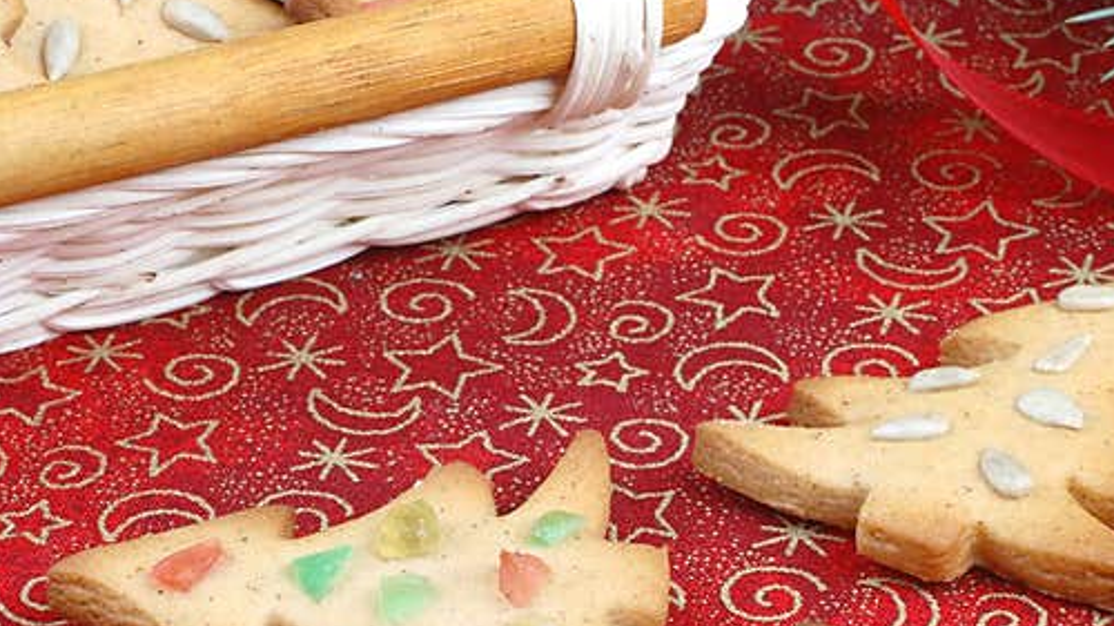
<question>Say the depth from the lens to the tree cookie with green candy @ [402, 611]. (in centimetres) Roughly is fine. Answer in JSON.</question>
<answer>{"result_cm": 60}</answer>
